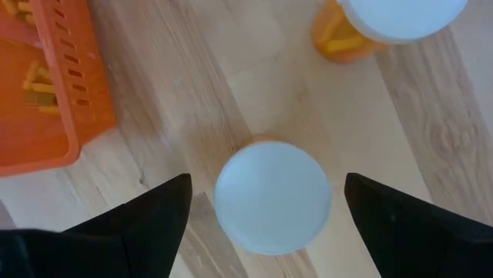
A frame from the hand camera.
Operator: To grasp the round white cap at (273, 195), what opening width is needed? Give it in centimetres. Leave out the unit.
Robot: 4.4
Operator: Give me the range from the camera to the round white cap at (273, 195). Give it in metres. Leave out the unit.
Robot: 0.094
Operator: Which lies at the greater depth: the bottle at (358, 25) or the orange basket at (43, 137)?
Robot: orange basket
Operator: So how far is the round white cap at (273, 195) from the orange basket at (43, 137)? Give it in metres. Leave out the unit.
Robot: 0.157
